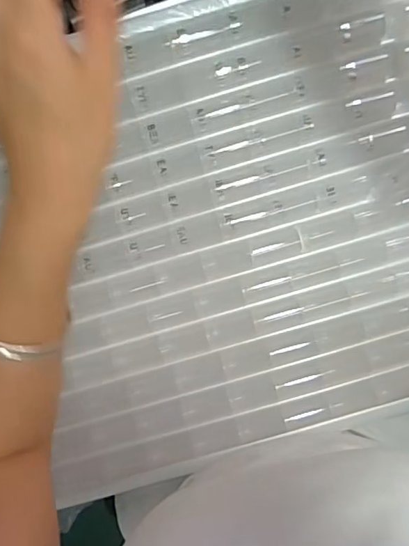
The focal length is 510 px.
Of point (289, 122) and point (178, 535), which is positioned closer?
point (178, 535)

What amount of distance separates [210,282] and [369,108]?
17.5 cm

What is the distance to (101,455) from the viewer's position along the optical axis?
39.8 cm

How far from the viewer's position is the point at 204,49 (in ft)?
1.256

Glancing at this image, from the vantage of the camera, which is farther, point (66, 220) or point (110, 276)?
point (110, 276)

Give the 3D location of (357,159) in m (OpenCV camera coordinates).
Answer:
(0.117, -0.084, 0.395)

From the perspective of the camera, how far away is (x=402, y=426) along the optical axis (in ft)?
1.431

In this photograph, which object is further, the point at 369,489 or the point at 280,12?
the point at 280,12

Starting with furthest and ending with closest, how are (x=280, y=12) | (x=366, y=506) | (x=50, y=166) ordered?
(x=280, y=12) → (x=50, y=166) → (x=366, y=506)

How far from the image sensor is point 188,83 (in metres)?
0.388

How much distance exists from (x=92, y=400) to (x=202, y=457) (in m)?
0.100

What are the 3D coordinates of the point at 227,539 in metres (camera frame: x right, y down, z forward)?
(0.010, 0.115, 0.209)

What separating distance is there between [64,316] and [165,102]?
182 millimetres

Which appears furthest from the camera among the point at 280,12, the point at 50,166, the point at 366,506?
the point at 280,12

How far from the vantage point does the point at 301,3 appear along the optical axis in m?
0.380

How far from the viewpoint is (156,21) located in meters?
0.381

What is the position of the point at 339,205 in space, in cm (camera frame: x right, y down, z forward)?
(10.3, -5.0, 39.3)

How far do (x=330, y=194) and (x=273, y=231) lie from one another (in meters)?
0.051

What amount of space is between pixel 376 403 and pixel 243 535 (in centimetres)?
22.1

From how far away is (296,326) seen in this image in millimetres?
396

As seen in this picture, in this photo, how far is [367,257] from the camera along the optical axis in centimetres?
39.5

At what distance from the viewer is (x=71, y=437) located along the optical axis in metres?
0.393

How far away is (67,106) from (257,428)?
0.276 m
